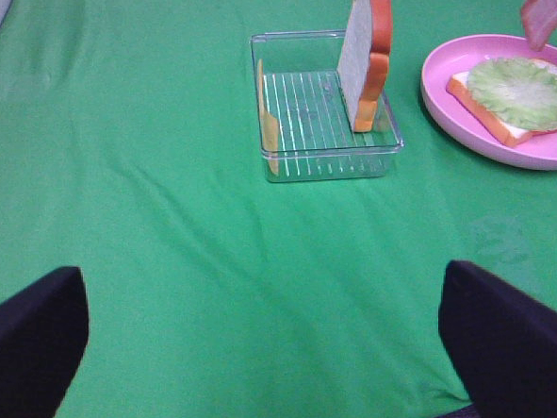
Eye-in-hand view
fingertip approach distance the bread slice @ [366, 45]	35.6 cm.
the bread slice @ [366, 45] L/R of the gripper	Right.
